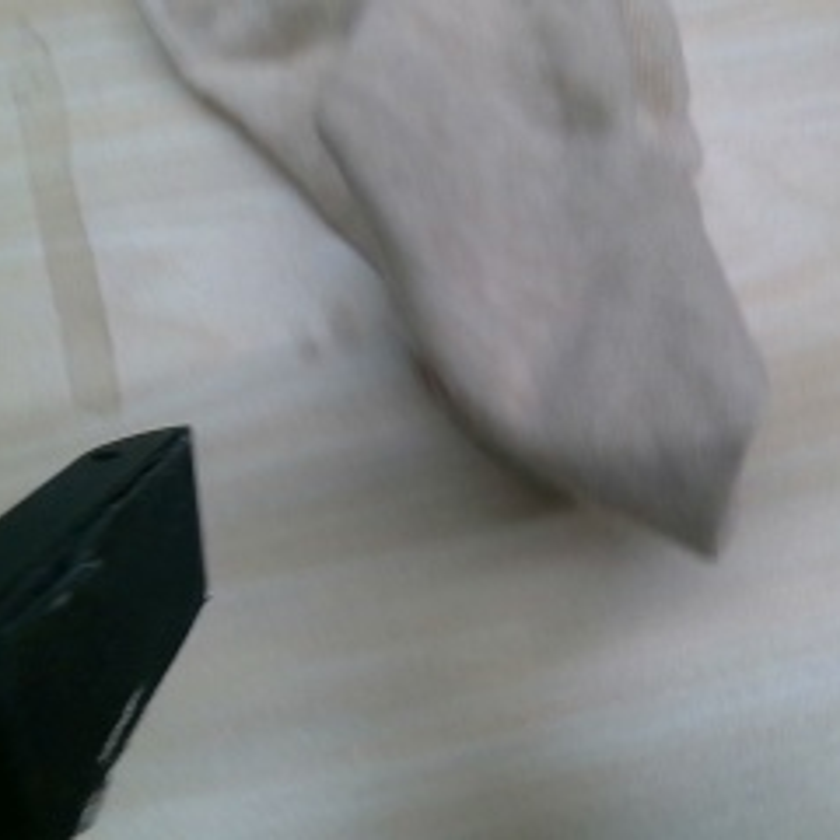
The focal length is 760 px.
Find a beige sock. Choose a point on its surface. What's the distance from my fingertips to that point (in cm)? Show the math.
Where the fingertips would meet: pixel (544, 470), depth ≈ 11.4 cm
Beige sock: pixel (470, 127), depth ≈ 16.9 cm
Forward = object depth - fingertip depth = 16.9 - 11.4 = 5.5 cm
Right of the fingertips ≈ -1.2 cm
Down from the fingertips ≈ -7.3 cm
Distance = √(forward² + right² + down²) = √(5.5² + (-1.2)² + (-7.3)²) = 9.2 cm
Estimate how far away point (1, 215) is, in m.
0.16
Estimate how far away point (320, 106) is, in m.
0.17
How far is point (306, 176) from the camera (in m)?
0.17
